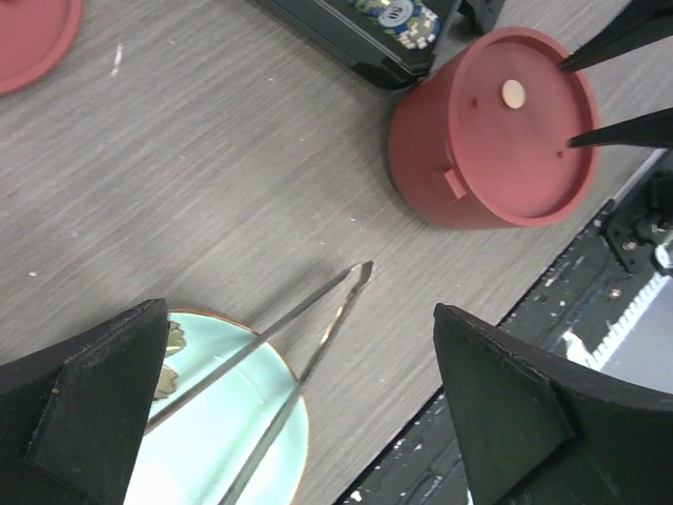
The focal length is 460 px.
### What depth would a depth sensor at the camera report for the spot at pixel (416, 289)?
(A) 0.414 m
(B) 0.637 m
(A)

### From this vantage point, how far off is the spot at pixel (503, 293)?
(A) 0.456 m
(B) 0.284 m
(A)

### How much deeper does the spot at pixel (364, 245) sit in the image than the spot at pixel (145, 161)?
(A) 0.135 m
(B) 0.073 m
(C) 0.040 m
(B)

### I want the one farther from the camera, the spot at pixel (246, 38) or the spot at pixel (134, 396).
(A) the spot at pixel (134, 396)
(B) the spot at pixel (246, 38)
(B)

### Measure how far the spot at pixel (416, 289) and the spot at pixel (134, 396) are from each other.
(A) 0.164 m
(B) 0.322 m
(B)

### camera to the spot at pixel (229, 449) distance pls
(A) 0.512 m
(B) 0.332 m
(B)

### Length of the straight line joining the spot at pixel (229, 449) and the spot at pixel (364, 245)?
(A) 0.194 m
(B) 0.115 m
(A)

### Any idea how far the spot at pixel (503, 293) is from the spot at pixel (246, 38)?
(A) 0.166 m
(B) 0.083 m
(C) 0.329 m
(C)

